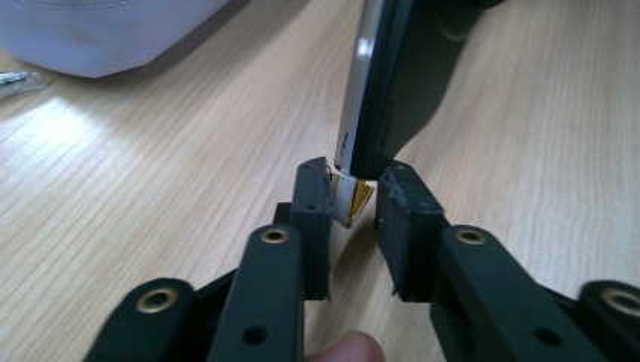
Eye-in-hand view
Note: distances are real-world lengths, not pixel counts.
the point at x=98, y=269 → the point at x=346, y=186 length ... 8.5 cm.
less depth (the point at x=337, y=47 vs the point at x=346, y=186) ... The point at x=346, y=186.
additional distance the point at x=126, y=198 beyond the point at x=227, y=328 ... 6.9 cm.
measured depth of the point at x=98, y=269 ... 10.6 cm.
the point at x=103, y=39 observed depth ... 11.9 cm.
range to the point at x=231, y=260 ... 10.6 cm.
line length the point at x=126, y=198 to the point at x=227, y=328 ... 9.0 cm.
